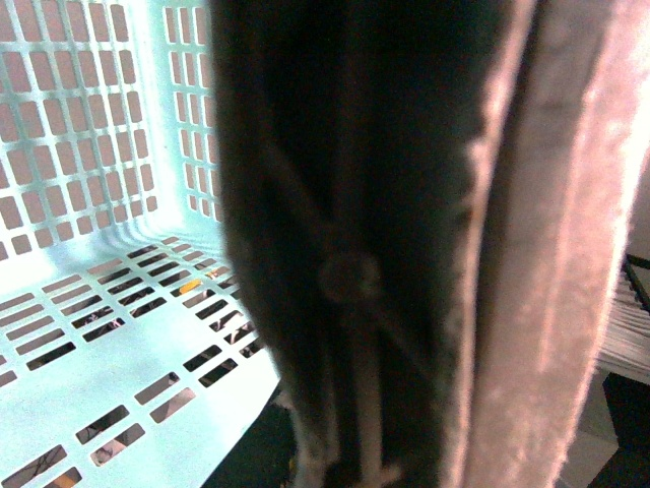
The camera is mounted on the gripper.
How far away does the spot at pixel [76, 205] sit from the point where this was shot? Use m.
Looks like 0.280m.
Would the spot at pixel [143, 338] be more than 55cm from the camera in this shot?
No
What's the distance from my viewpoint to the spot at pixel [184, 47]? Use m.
I'd estimate 0.272m.
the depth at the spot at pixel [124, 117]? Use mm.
It's about 285mm away.
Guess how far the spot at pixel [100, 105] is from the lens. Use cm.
Estimated at 27.0cm.
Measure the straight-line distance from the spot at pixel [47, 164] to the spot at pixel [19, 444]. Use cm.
My estimate is 16.7cm.
